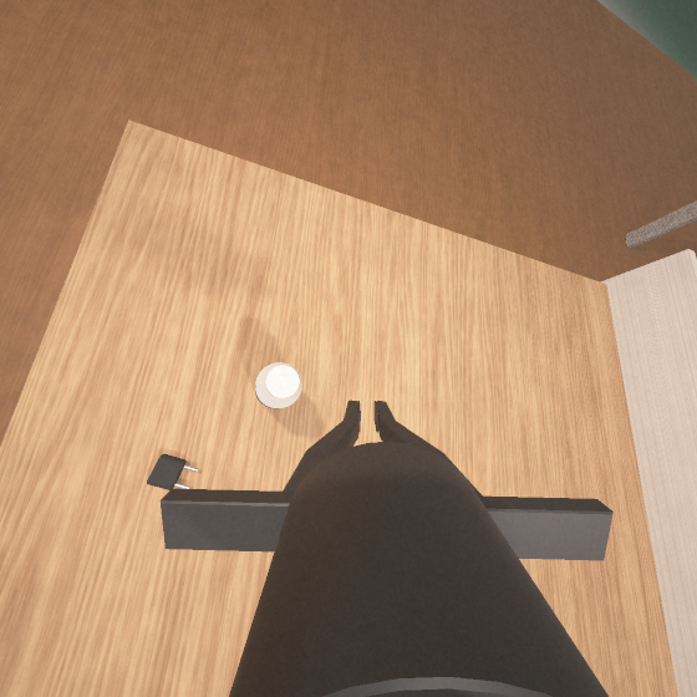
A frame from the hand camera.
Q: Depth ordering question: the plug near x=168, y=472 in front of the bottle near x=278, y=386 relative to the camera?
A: no
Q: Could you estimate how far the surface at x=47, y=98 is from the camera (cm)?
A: roughly 91.7 centimeters
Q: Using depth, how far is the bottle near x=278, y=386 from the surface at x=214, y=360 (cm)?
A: roughly 14.3 centimeters
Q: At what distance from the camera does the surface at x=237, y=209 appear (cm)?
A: roughly 39.5 centimeters
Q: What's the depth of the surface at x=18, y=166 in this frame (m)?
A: roughly 0.847 meters
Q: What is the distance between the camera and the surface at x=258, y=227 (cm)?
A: roughly 40.0 centimeters
